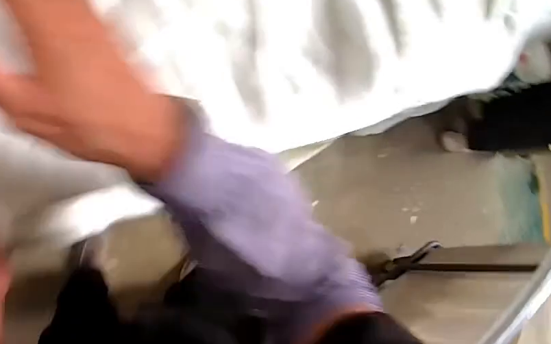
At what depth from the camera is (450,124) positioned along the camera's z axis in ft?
6.10

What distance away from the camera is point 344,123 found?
0.45m

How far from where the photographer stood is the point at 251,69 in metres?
0.38

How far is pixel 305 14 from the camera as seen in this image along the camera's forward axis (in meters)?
0.38

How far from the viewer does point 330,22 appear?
1.291 ft

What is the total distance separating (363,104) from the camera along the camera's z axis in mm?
457

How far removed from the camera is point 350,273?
0.31 metres

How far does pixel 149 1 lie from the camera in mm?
294

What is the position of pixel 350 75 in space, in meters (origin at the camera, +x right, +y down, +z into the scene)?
(0.082, -0.099, 0.429)

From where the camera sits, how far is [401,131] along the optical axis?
1.72 metres
